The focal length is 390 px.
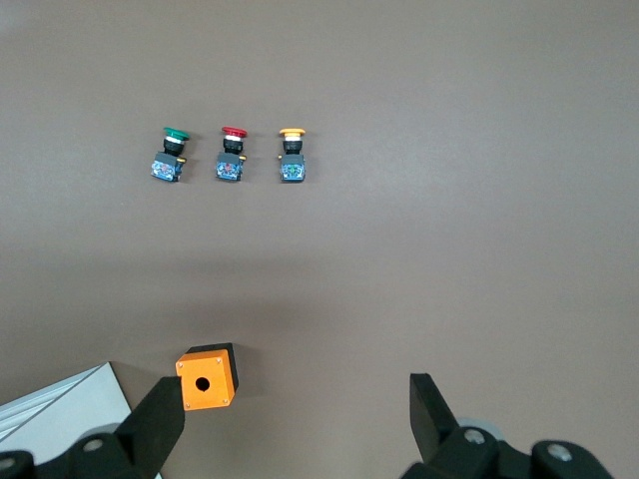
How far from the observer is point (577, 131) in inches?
23.27

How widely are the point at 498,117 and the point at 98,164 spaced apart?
2.082 ft

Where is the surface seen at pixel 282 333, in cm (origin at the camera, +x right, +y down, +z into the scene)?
(-6.5, 15.2, 63.5)

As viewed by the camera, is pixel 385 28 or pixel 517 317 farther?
pixel 517 317

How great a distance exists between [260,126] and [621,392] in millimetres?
730

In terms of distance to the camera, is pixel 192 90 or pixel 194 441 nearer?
pixel 192 90

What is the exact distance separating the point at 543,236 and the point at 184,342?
0.608 metres

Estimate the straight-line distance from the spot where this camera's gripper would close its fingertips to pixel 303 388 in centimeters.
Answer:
51.5

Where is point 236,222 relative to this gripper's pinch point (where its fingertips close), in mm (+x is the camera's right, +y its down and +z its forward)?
(-126, -90, 455)

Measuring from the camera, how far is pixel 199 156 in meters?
0.610

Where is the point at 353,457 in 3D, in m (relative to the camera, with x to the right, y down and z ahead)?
(0.055, 0.369, 0.654)

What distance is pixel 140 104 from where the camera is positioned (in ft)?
1.978

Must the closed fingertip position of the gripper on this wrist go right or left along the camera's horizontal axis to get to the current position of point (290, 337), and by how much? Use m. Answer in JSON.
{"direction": "left", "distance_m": 0.041}

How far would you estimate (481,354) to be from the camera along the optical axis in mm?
630

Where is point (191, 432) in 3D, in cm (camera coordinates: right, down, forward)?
(-22.3, 32.8, 65.5)

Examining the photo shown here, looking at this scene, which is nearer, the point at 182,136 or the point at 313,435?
the point at 182,136

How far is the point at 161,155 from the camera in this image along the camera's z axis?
58.3 centimetres

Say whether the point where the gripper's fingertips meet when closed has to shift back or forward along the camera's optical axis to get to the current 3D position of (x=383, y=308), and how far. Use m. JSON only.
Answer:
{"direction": "forward", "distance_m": 0.463}

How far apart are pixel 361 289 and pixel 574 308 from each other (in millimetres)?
345

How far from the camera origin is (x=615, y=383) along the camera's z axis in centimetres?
62.9

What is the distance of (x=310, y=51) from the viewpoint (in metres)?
0.590

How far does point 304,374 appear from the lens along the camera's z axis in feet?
2.102

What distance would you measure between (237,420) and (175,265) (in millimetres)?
282

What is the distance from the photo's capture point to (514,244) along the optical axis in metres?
0.611

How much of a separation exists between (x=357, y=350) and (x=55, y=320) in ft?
1.663
